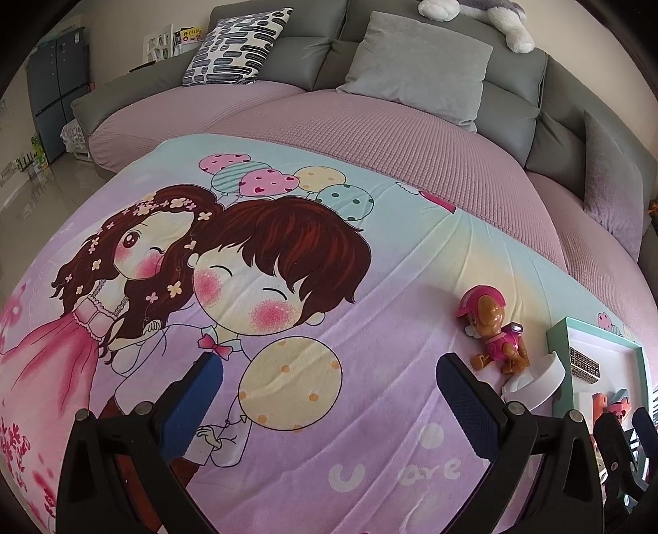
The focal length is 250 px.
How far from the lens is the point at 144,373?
13.3 cm

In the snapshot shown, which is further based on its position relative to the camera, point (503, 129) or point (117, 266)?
point (503, 129)

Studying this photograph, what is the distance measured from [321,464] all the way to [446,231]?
0.237 meters

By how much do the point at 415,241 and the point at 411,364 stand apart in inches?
4.64

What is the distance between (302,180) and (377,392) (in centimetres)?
22.2

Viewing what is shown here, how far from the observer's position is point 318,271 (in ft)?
0.631

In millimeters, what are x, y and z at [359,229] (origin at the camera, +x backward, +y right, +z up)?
(-224, 29, 49)

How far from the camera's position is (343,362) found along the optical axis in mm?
158

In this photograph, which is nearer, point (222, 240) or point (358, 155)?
point (222, 240)

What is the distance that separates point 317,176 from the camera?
0.270 m

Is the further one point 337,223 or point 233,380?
point 337,223

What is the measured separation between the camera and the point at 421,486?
113 mm

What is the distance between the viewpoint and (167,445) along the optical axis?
0.054m

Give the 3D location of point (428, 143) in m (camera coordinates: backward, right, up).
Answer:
(-0.392, 0.186, 0.259)

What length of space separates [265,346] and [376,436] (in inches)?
3.62

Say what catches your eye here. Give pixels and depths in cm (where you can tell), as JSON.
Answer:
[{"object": "cabinet", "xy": [54, 94]}, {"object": "toy dog", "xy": [493, 329], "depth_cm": 15.5}]

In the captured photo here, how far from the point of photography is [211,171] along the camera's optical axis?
0.835 ft

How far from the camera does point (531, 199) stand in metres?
0.368
